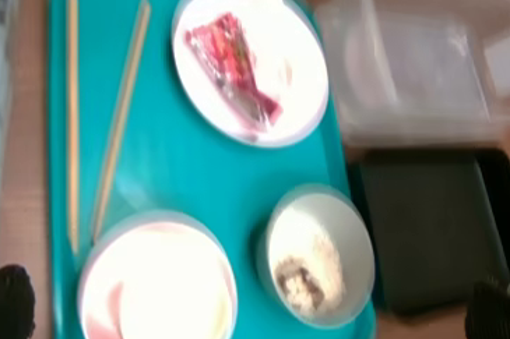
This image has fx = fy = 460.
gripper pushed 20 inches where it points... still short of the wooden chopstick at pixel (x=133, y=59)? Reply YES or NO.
NO.
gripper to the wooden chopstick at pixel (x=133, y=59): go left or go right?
For the wooden chopstick at pixel (x=133, y=59), it's left.
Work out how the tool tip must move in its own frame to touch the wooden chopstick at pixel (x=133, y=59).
It's 4.5 inches left, 2.4 inches down and 14.0 inches forward.
